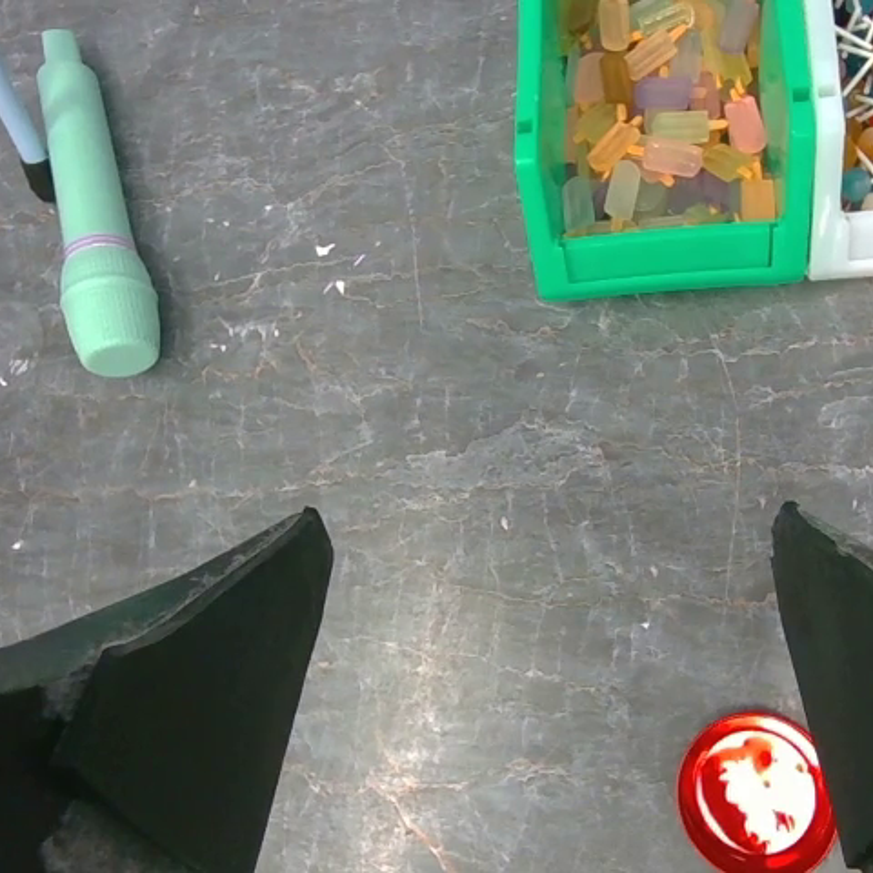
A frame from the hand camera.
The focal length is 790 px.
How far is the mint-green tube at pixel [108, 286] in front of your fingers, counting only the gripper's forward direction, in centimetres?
22.8cm
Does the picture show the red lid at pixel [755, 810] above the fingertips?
no
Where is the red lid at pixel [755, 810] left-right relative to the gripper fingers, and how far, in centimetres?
8.2cm right
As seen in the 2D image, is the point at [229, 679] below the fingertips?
yes
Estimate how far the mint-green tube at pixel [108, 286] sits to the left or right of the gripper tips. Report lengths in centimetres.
22.5cm left
